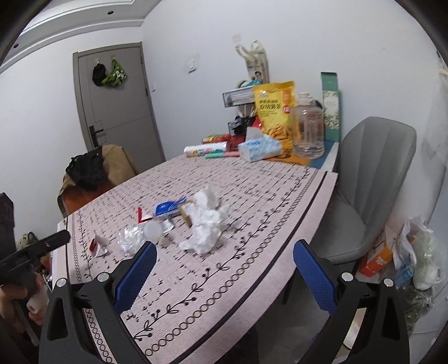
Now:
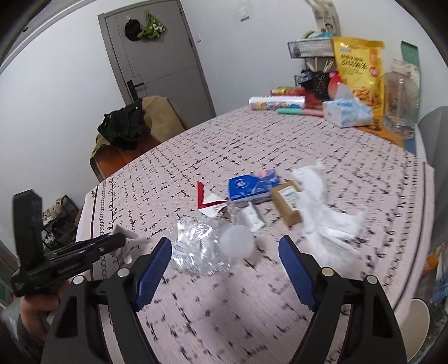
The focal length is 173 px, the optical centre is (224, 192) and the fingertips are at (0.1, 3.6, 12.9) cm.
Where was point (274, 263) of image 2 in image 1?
[177, 245]
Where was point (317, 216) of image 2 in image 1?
[198, 214]
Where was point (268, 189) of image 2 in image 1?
[178, 207]
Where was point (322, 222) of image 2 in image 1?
[201, 217]
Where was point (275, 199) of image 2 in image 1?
[182, 212]
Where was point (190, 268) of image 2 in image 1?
[130, 249]
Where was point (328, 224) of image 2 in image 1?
[203, 217]
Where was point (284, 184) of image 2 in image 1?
[186, 202]
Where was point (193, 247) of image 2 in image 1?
[133, 240]
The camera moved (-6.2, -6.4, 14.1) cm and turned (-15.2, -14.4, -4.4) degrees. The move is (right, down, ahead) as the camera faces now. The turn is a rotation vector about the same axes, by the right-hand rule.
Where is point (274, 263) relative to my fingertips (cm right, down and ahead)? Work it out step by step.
In image 1: (177, 245)
Lens distortion: small
Corrected for the turn = (177, 245) rotated by (15.2, 14.4, 4.4) degrees = (221, 195)
Parallax in y = 195 − 263 = -68 px
Pixels from centre = 195 − 192 = 3 px
Depth = (focal length × move down − pixels from centre × move ahead) ÷ parallax = (173 × (-6.4) − 3 × 14.1) ÷ (-68) = (-1107.2 − 42.3) ÷ (-68) = -1149.5 ÷ (-68) = 16.9 cm
Right of the camera ≈ 5.4 cm
Down from the camera ≈ 7.6 cm
From the fingertips = (right, down, depth) − fingertips = (5.4, 7.6, 16.9) − (0.1, 3.6, 12.9) = (5.3, 4.0, 4.0) cm
Would the fingertips close on that exact spot? no
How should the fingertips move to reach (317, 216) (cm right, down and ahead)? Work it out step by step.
In image 1: (198, 214)
Lens distortion: too large to triangulate
Depth ≈ 14.7 cm
Right of the camera ≈ 9.0 cm
Down from the camera ≈ 2.4 cm
From the fingertips = (right, down, depth) − fingertips = (9.0, 2.4, 14.7) − (0.1, 3.6, 12.9) = (8.9, -1.2, 1.8) cm
Would the fingertips close on that exact spot? no
